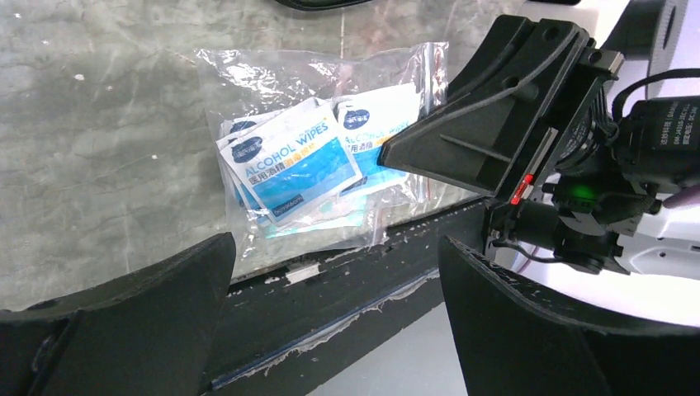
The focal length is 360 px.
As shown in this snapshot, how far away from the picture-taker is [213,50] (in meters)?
0.18

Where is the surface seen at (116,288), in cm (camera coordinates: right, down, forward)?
(-5.7, 2.2, 8.7)

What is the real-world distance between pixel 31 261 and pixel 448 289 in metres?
0.18

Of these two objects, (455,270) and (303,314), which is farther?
(303,314)

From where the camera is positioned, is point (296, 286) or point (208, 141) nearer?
point (208, 141)

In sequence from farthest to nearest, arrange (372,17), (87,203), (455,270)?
(372,17)
(87,203)
(455,270)

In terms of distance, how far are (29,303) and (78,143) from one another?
0.07m

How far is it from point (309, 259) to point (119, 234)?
128mm

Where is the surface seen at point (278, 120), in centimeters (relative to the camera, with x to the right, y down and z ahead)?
(-2.9, -3.2, 14.5)

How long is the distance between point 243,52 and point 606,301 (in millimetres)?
832

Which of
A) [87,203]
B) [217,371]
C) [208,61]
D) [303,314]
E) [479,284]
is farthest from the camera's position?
[303,314]

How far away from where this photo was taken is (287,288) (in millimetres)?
258

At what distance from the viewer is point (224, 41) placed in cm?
18.6

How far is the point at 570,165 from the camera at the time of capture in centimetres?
25.1

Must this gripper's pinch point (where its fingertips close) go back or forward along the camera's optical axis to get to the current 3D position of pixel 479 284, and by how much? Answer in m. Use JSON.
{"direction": "back", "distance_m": 0.048}

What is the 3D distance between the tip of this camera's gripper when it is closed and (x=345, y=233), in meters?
0.14

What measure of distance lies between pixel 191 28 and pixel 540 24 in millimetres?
184

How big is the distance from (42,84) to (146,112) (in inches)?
1.51

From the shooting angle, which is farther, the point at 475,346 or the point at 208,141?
the point at 208,141

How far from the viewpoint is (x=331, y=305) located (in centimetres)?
29.7

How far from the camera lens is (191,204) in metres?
0.20

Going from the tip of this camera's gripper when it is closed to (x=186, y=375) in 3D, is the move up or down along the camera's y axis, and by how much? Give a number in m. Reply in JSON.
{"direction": "down", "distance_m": 0.036}

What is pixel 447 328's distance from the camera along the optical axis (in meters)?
0.47

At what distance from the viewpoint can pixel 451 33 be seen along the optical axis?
12.73 inches

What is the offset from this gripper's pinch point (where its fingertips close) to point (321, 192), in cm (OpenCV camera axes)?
(-0.6, -2.1, 1.3)

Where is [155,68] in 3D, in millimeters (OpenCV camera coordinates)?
(-92, -62, 168)

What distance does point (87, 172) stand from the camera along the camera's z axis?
0.16 metres
